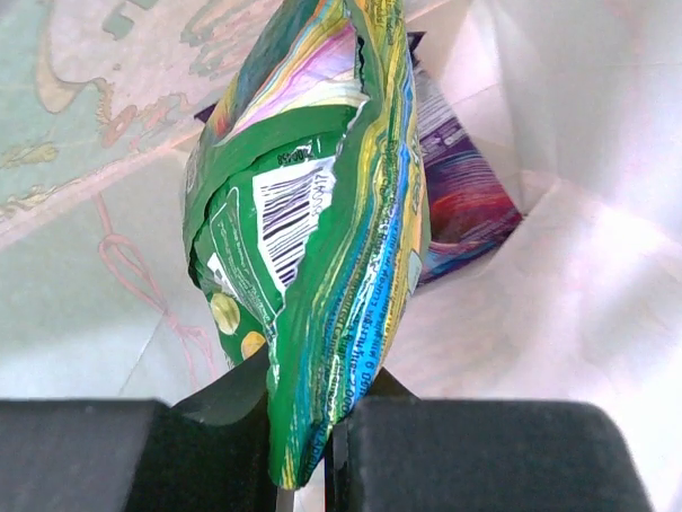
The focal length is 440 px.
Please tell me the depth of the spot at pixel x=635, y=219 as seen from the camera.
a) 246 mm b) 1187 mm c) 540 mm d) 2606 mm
a)

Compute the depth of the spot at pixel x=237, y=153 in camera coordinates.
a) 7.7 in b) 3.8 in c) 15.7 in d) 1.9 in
b)

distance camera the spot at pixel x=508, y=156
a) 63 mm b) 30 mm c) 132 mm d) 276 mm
d)

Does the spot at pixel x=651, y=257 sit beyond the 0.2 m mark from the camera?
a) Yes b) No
a)

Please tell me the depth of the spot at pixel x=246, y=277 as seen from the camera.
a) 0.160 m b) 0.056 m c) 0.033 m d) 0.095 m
d)

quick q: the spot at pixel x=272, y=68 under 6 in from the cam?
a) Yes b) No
a)

